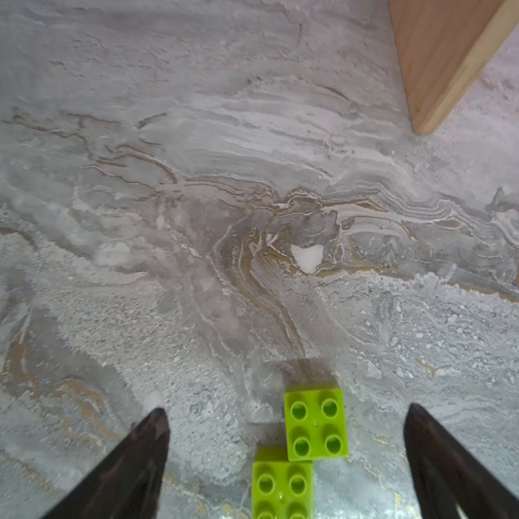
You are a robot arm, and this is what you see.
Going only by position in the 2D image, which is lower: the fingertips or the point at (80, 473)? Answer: the point at (80, 473)
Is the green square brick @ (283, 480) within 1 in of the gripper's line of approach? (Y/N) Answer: N
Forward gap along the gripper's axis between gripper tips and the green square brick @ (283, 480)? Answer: 23 mm
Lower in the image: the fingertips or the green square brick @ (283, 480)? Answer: the green square brick @ (283, 480)
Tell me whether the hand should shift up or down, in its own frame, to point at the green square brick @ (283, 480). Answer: down
